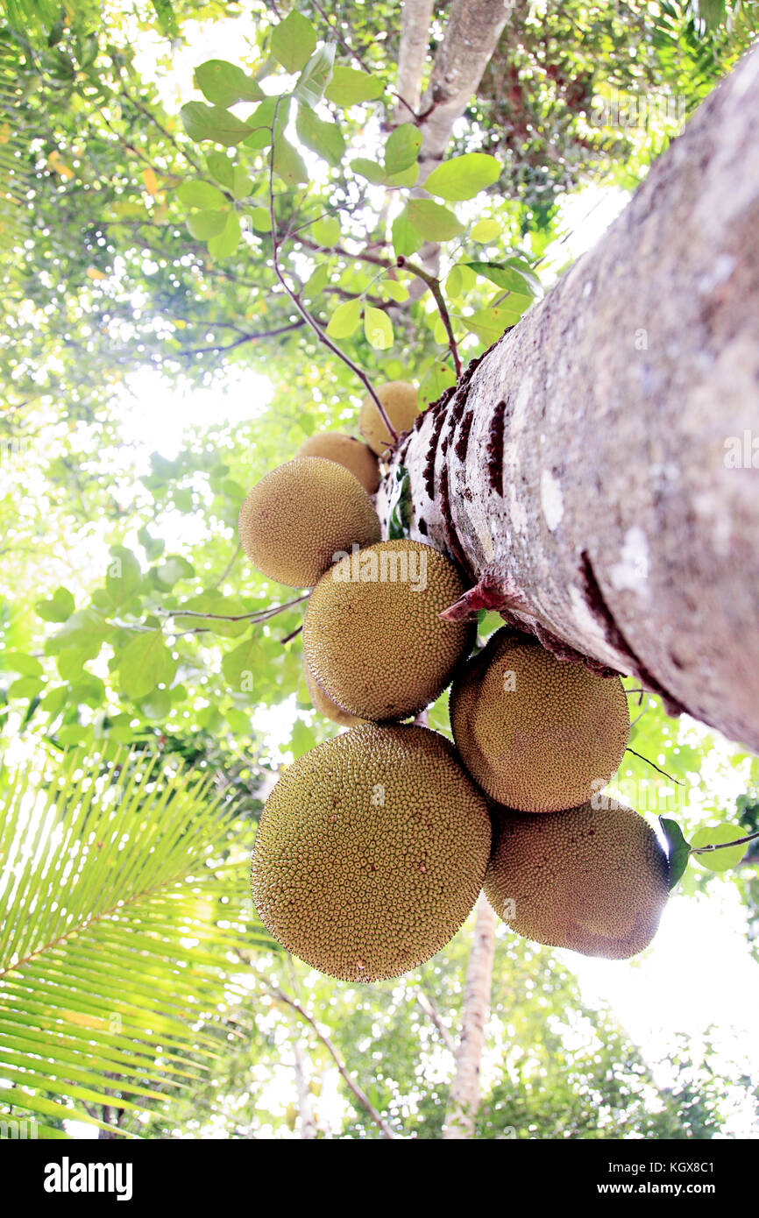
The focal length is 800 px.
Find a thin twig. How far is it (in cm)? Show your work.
Location: (303, 308)
Edge pixels: (277, 102), (393, 442)
Apparent span = sqrt((393 - 277)**2 + (442 - 102)**2) = 359 px
Physical span ~ 50.9 cm
Depth = focal length * physical span / apparent span = 800 * 50.9 / 359 = 113.4 cm
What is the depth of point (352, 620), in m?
0.878
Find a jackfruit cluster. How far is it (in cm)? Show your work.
Location: (406, 782)
Edge pixels: (303, 446), (533, 938)
Apparent span = sqrt((533 - 303)**2 + (938 - 446)**2) = 543 px
Physical span ~ 59.7 cm
Depth = focal length * physical span / apparent span = 800 * 59.7 / 543 = 88.0 cm
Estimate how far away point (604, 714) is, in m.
0.854
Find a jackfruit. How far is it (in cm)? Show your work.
Location: (371, 853)
Edge pixels: (315, 967), (429, 731)
Apparent span = sqrt((429 - 315)**2 + (967 - 731)**2) = 262 px
Physical span ~ 27.3 cm
Depth = focal length * physical span / apparent span = 800 * 27.3 / 262 = 83.4 cm
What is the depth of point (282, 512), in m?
1.096
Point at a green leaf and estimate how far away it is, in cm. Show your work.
Location: (463, 177)
Edge pixels: (425, 189), (499, 165)
Apparent span = sqrt((499 - 425)**2 + (189 - 165)**2) = 78 px
Physical span ~ 10.4 cm
Depth = focal length * physical span / apparent span = 800 * 10.4 / 78 = 106.7 cm
